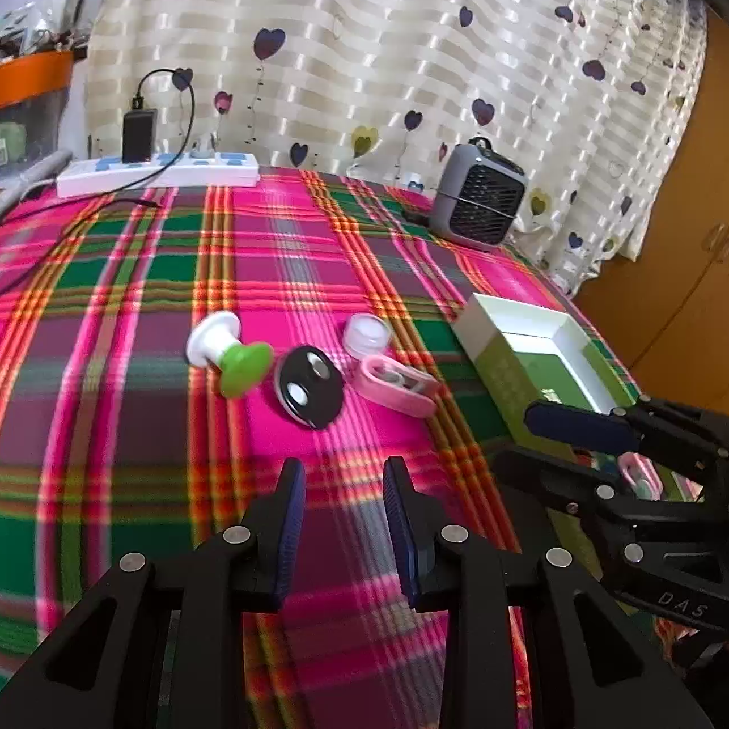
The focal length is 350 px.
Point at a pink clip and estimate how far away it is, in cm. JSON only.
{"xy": [399, 387], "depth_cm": 19.2}
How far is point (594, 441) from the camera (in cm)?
12.7
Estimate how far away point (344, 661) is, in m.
0.104
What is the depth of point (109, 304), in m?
0.188
